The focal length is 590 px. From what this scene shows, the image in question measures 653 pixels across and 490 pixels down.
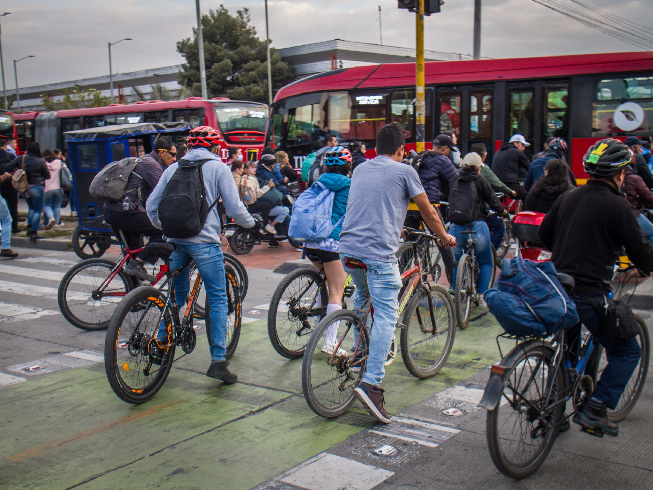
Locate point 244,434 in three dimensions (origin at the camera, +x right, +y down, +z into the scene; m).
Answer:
(-0.52, 1.20, 3.76)

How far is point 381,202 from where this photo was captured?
381 centimetres

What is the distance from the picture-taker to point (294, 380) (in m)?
4.72

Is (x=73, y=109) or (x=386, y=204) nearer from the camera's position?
(x=386, y=204)

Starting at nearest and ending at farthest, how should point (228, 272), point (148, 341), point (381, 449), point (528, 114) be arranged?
1. point (381, 449)
2. point (148, 341)
3. point (228, 272)
4. point (528, 114)

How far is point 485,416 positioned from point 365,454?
104 cm

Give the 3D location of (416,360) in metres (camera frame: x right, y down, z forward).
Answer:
(0.71, 0.91, 4.66)

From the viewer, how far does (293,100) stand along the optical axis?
16.2 meters

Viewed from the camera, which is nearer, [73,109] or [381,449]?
[381,449]

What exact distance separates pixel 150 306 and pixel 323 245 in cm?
140

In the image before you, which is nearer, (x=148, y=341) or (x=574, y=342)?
(x=574, y=342)

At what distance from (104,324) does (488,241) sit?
4303mm

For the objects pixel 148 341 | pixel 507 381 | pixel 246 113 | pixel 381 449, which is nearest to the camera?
pixel 507 381

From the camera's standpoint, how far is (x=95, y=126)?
23726 mm

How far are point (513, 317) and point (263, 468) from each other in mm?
1605

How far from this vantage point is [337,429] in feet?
12.5

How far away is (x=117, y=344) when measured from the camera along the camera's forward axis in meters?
4.06

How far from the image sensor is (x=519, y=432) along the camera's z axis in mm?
3065

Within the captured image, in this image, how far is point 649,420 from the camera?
375cm

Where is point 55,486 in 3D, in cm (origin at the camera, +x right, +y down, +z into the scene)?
(-145, 129, 320)

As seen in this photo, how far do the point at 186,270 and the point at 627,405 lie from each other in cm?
337

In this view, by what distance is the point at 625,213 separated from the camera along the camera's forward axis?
10.3 ft

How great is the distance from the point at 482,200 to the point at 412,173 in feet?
9.61
